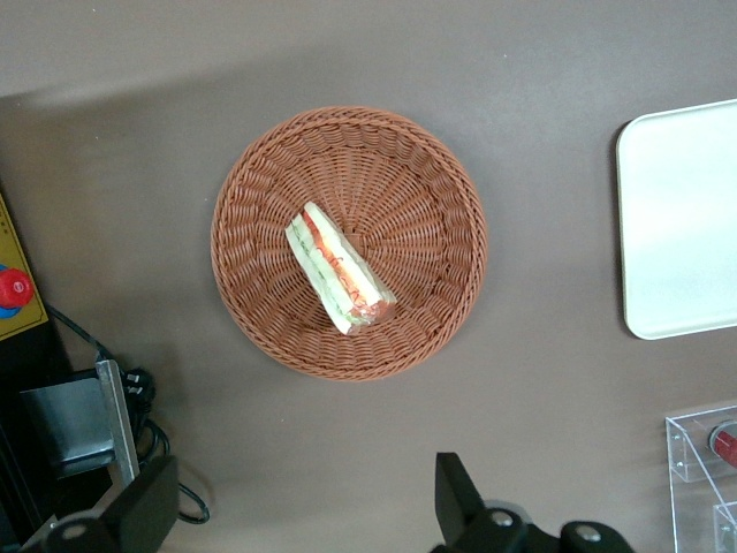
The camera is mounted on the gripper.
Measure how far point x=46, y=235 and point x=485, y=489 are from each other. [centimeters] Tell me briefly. Around 63.3 cm, point to point.
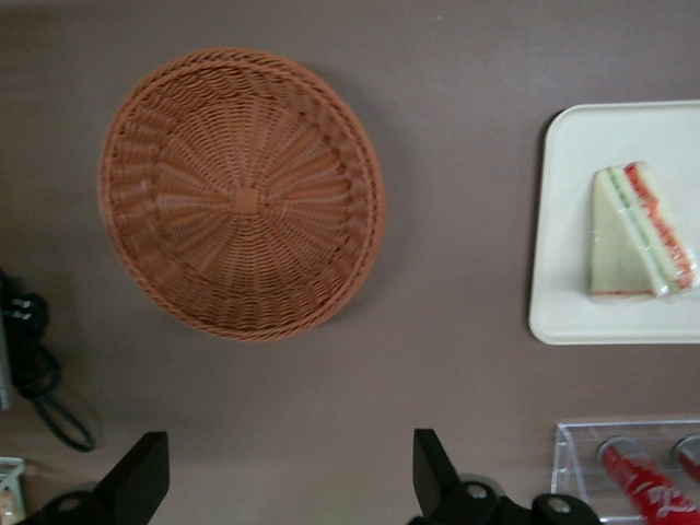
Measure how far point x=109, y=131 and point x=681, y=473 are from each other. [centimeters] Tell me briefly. Around 77.8 cm, point to point.
